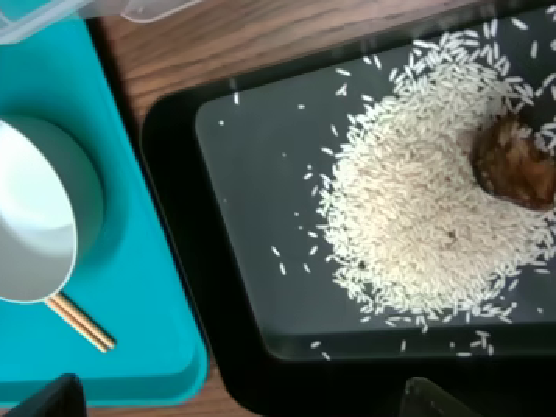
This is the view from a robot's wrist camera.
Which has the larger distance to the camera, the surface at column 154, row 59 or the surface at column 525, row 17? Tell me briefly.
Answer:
I'd go with the surface at column 154, row 59.
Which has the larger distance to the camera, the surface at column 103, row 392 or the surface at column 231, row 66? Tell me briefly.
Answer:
I'd go with the surface at column 103, row 392.
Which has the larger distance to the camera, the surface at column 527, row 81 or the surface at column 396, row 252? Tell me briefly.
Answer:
I'd go with the surface at column 396, row 252.
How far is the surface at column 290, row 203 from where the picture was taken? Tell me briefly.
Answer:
0.278 meters or so.
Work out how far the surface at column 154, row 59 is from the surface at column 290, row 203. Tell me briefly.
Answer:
Looks like 0.108 meters.
